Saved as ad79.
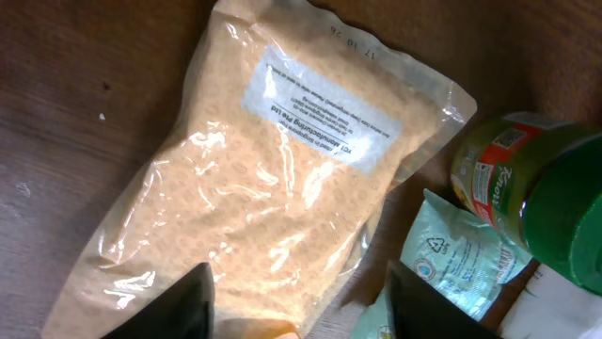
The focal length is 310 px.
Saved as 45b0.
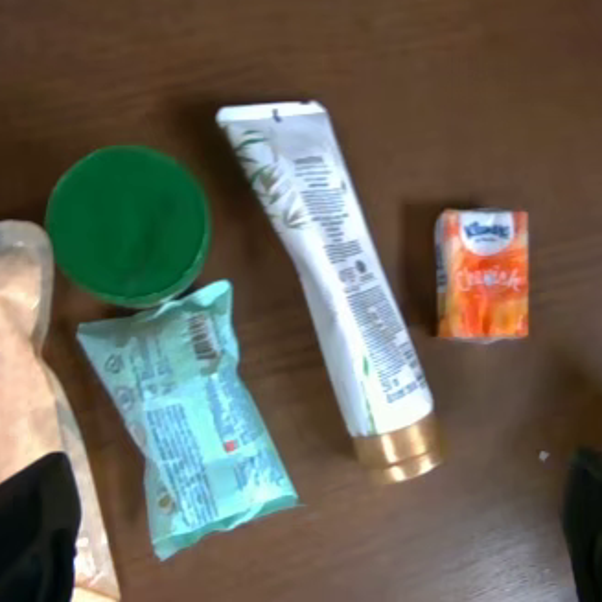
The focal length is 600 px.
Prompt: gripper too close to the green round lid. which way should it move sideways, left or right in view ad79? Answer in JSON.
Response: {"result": "left"}

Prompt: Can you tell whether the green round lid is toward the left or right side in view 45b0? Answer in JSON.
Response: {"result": "left"}

